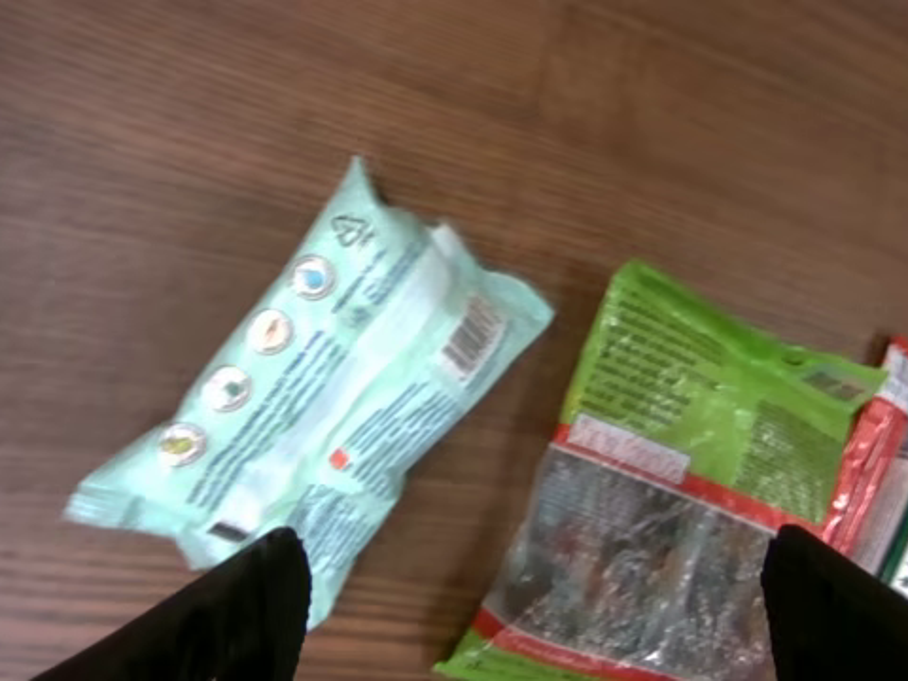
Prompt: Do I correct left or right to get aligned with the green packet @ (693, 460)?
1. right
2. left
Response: 1

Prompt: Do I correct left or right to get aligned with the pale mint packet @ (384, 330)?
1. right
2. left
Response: 2

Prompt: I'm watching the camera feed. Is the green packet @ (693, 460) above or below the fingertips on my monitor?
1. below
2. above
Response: 2

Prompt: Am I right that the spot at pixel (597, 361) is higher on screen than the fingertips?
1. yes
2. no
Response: 1

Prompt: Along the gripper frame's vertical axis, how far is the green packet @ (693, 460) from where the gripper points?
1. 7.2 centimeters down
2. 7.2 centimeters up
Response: 1

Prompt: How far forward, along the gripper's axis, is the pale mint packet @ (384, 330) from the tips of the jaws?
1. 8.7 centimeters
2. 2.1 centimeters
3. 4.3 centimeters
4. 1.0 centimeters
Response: 1

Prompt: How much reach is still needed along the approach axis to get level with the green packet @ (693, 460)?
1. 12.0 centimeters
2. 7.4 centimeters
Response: 1

